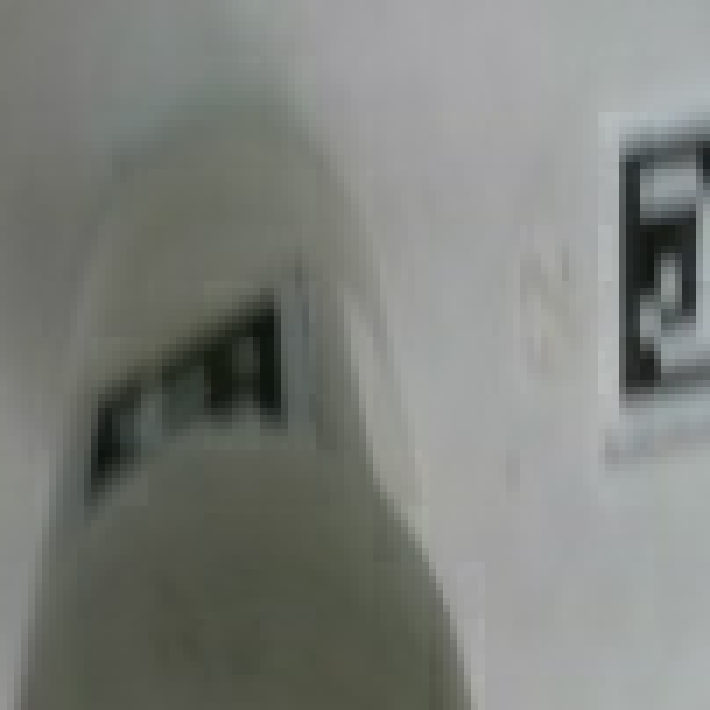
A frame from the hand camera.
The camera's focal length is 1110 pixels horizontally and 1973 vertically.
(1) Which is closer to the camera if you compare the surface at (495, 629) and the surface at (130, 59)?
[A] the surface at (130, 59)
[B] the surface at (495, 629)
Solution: [A]
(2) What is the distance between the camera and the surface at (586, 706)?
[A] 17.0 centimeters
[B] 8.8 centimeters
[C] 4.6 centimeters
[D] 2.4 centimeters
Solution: [A]
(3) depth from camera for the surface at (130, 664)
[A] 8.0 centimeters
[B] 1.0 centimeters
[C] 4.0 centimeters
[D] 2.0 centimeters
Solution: [A]
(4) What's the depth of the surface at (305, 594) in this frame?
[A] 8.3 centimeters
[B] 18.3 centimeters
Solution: [A]
